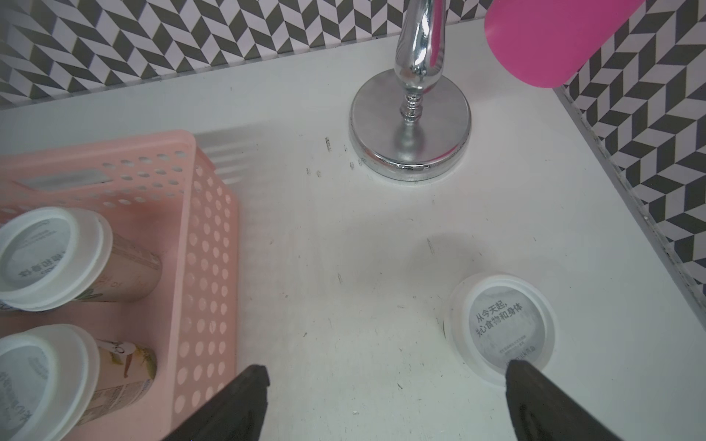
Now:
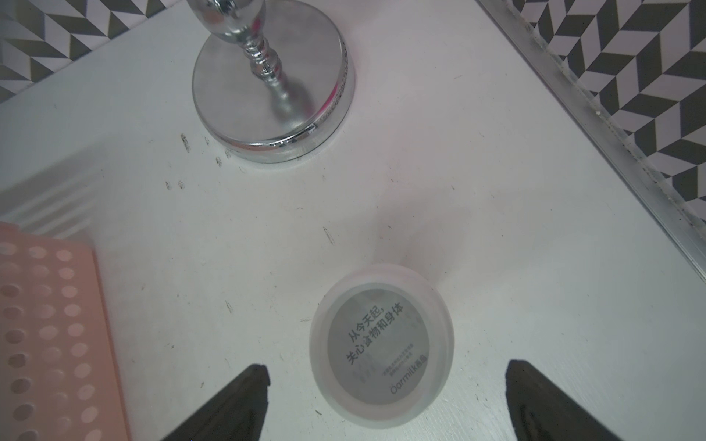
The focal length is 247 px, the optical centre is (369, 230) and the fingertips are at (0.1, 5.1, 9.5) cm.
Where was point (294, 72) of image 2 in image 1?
[428, 121]
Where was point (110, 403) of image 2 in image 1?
[231, 326]
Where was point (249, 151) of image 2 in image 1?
[380, 164]
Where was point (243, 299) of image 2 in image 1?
[352, 275]
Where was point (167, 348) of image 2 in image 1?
[281, 296]
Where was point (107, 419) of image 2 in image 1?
[229, 337]
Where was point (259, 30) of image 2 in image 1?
[427, 91]
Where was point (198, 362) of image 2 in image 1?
[305, 315]
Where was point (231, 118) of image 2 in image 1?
[369, 135]
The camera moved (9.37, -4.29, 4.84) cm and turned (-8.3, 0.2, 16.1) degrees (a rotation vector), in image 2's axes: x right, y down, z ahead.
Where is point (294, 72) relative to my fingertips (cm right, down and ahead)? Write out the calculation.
Same point in image 1: (428, 121)
Lens distortion: small
Without the rotation = (428, 121) rotated by (8.3, -0.2, -16.1) degrees = (392, 62)
Shift in x = 392 - 294 = 98 px
Pixels from centre = 392 - 369 = 23 px
Depth = (focal length * move right - pixels from centre * move ahead) / shift = (247 * 9.37 - 23 * 4.84) / 98 = (2314.39 - 111.32) / 98 = 2203.07 / 98 = 22.5 cm
Right of the camera ~ -6.9 cm
Down from the camera ~ -13.5 cm
Offset = (right, down, depth) - fingertips = (-6.9, -13.5, 22.5) - (0.1, 5.1, 9.5) = (-7.0, -18.6, 13.0) cm
Between the fingers? no
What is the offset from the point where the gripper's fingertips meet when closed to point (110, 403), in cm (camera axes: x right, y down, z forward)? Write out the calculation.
Same point in image 1: (231, 326)
Lens distortion: small
Without the rotation = (231, 326) rotated by (8.3, -0.2, -16.1) degrees = (263, 319)
Shift in x = 263 - 110 = 153 px
Pixels from centre = 263 - 369 = -106 px
Depth = (focal length * move right - pixels from centre * move ahead) / shift = (247 * 9.37 - (-106) * 4.84) / 153 = (2314.39 - (-513.04)) / 153 = 2827.43 / 153 = 18.5 cm
Right of the camera ~ -19.5 cm
Down from the camera ~ 12.1 cm
Offset = (right, down, depth) - fingertips = (-19.5, 12.1, 18.5) - (0.1, 5.1, 9.5) = (-19.6, 7.0, 9.0) cm
Between the fingers? no
